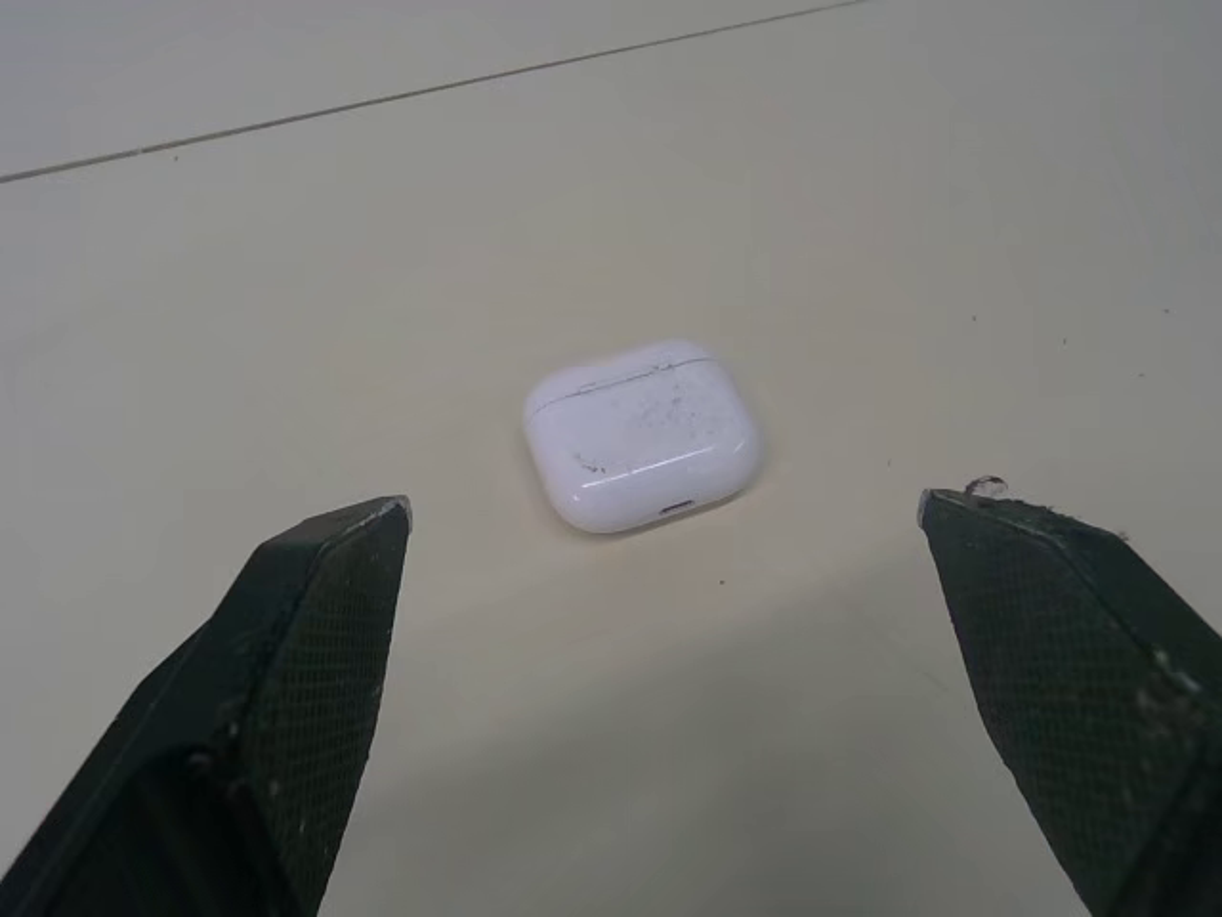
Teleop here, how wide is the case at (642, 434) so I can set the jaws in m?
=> 0.052 m
